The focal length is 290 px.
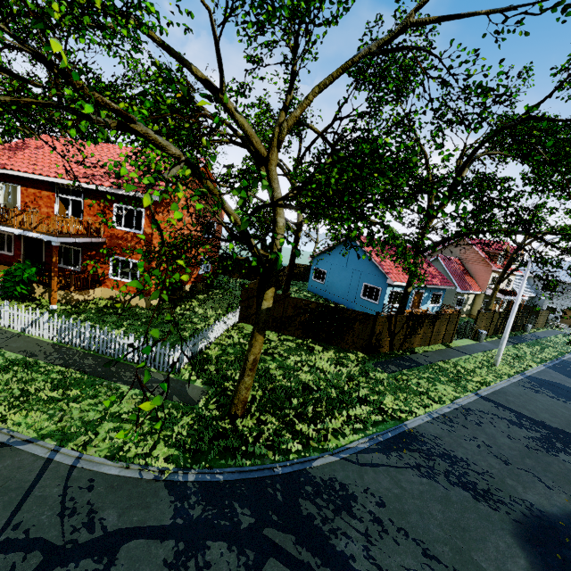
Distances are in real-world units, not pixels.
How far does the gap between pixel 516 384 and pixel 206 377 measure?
1787cm

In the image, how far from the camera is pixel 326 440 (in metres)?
9.28

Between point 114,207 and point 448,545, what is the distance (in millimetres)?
19828

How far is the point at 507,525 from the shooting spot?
734 centimetres

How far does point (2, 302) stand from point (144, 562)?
15.6 metres

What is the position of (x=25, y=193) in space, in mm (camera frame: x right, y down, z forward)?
(-15913, -5650, 17469)

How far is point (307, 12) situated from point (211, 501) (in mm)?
11539

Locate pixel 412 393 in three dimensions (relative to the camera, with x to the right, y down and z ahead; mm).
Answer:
(5859, 4995, 13156)

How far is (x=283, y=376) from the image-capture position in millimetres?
12312

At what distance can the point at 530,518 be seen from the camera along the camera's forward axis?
7.66 m

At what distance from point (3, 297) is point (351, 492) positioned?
1911 centimetres

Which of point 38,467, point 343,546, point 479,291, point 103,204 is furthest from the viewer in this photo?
point 479,291

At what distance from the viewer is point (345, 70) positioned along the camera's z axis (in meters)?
7.46

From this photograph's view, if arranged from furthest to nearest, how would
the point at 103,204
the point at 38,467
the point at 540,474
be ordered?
the point at 103,204 → the point at 540,474 → the point at 38,467

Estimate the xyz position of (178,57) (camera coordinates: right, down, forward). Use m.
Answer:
(-2.90, -6.20, 7.77)

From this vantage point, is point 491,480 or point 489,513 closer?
point 489,513

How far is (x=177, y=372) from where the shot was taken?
11367 millimetres

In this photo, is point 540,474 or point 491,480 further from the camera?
point 540,474

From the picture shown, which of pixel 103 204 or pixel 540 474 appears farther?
pixel 103 204

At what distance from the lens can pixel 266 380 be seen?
11.5 m

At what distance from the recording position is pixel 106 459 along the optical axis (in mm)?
7082

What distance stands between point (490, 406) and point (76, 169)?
25.8m

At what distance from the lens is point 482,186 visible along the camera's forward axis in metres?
13.3
